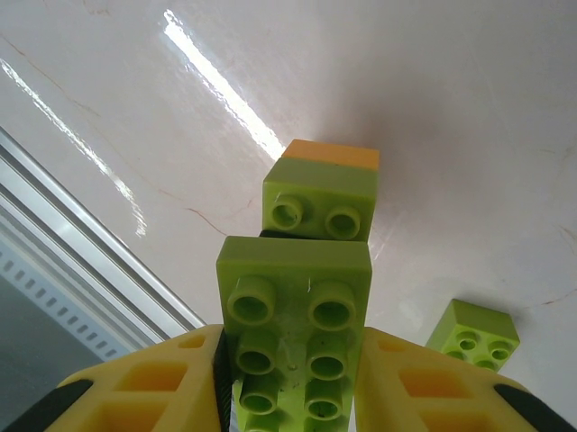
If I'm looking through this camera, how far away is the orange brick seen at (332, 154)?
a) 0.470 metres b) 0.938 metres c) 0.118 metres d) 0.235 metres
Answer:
c
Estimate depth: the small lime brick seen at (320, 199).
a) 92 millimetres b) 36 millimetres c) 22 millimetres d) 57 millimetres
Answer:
a
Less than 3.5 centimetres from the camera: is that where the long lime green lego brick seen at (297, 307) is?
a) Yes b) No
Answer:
b
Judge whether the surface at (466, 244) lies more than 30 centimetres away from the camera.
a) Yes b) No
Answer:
b
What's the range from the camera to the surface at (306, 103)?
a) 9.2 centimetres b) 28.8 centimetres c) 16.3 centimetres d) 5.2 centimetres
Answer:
c
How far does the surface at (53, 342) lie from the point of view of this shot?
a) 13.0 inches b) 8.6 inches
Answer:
a
